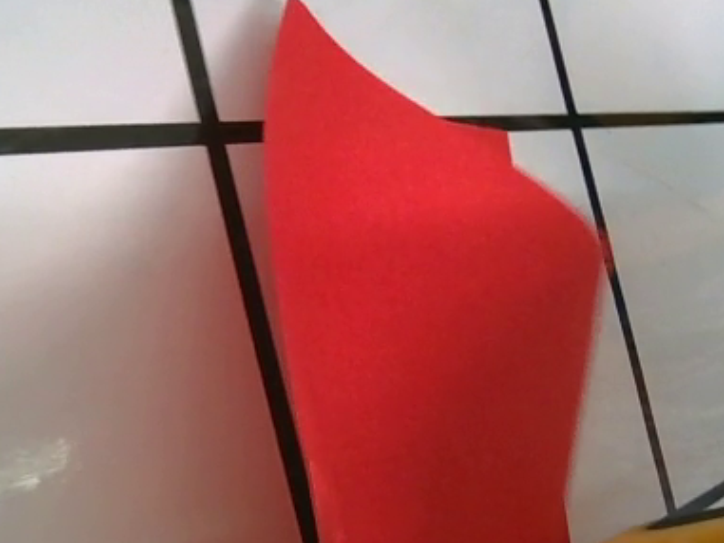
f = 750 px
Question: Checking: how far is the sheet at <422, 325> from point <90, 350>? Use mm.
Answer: Just about 61 mm.

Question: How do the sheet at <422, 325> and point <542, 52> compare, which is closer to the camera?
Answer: The sheet at <422, 325>, by the look of it.

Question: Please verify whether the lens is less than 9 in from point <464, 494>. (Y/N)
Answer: Y

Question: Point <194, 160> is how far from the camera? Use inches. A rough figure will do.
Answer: Estimated at 5 in.

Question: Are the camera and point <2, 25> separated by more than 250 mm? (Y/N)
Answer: N

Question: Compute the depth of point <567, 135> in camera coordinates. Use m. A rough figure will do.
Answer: I'd say 0.19 m.

